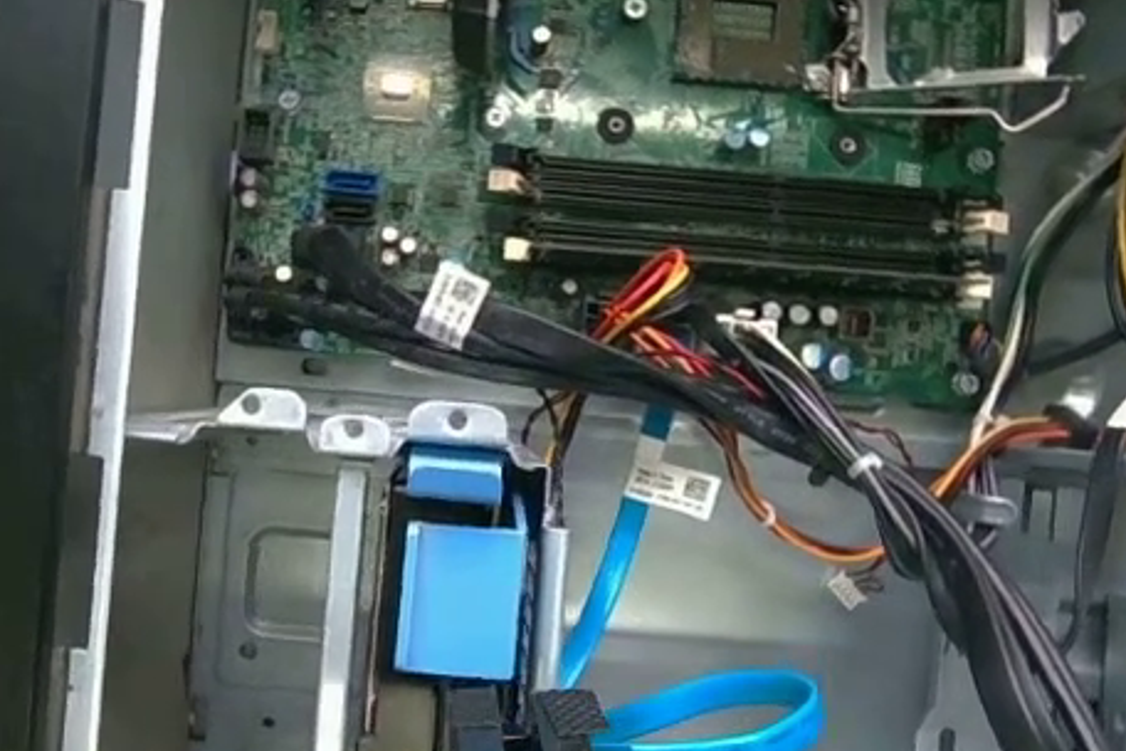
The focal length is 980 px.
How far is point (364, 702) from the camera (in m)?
0.18
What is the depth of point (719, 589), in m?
0.33
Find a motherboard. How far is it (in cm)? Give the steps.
Position in the image: (596, 13)
Edge pixels: (252, 10), (998, 86)
Size in the image = √((998 − 252)² + (86 − 10)²) = 750 px
Physical size ≈ 23.2 cm
Distance from the camera = focal length × physical size / size in the image = 980 × 23.2 / 750 = 30.3 cm
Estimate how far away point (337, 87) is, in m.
0.32
